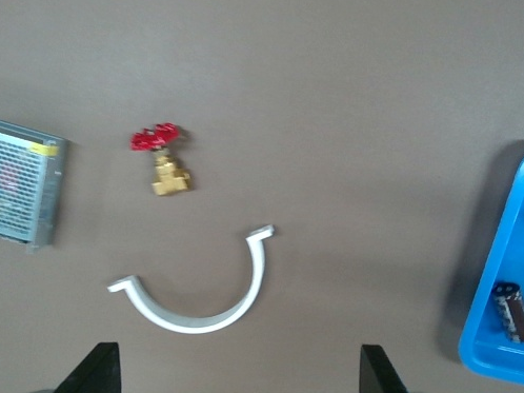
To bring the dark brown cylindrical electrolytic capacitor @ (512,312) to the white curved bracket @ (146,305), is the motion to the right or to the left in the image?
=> left
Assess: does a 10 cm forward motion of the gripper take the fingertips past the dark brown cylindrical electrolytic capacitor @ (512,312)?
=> no
